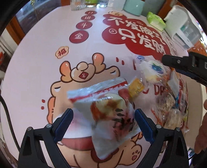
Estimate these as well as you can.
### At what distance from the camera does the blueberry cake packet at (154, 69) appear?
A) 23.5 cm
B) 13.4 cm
B

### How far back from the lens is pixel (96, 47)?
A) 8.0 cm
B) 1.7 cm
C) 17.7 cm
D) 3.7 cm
C

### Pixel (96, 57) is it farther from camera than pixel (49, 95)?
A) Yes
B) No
A

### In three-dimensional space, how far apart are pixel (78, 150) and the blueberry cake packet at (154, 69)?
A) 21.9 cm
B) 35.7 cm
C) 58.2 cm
A

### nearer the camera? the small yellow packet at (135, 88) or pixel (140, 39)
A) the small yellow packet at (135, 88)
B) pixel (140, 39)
A

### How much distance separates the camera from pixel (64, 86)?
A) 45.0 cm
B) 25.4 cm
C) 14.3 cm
C

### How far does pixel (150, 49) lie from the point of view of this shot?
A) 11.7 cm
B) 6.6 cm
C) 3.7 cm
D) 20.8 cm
D

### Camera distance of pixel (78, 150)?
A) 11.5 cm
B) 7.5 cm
A

